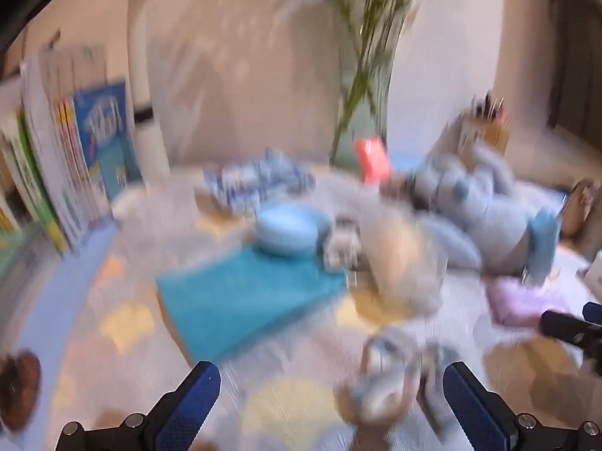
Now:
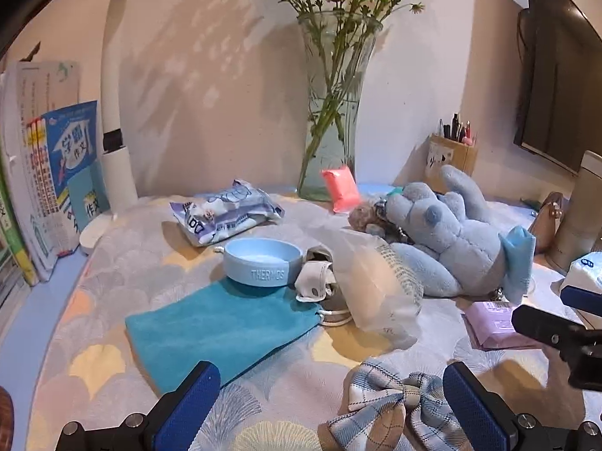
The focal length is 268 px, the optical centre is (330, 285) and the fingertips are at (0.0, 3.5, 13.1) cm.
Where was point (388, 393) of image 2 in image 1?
[404, 364]
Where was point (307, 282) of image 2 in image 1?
[335, 246]
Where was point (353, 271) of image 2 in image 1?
[378, 243]
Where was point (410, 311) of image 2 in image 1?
[433, 283]
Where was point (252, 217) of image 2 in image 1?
[284, 184]
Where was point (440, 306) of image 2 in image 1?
[463, 280]
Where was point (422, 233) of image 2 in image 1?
[449, 208]
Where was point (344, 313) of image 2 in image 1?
[369, 277]
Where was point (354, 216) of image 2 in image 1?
[384, 187]
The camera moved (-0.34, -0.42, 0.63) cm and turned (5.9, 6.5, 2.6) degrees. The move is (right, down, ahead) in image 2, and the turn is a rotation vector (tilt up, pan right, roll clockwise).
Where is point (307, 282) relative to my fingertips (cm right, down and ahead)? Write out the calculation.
Match in image 1: (335, 246)
Lens distortion: small
With the camera's turn undone = (335, 246) rotated by (-5.9, -6.5, -2.6) degrees = (303, 274)
Shift in y = 274 - 282 = -8 px, too small to triangulate
Depth by eye ~ 18.8 cm
Right of the camera = (x - centre x) * depth / focal length = (307 - 330) * 18.8 / 268 = -1.6 cm
Down from the camera = (y - centre y) * depth / focal length = (282 - 285) * 18.8 / 268 = -0.2 cm
Offset = (right, down, depth) - fingertips = (-1.6, -0.2, 18.8) - (0.0, 3.5, 13.1) = (-1.6, -3.7, 5.7) cm
Between the fingers? no
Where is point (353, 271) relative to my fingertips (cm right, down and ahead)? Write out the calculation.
Match in image 1: (378, 243)
Lens distortion: small
With the camera's turn undone = (378, 243) rotated by (-5.9, -6.5, -2.6) degrees = (345, 270)
Shift in x = 345 - 353 = -8 px, too small to triangulate
Depth by eye ~ 17.6 cm
Right of the camera = (x - centre x) * depth / focal length = (353 - 330) * 17.6 / 268 = 1.5 cm
Down from the camera = (y - centre y) * depth / focal length = (271 - 285) * 17.6 / 268 = -0.9 cm
Offset = (right, down, depth) - fingertips = (1.5, -0.9, 17.6) - (0.0, 3.5, 13.1) = (1.5, -4.4, 4.5) cm
Between the fingers? no
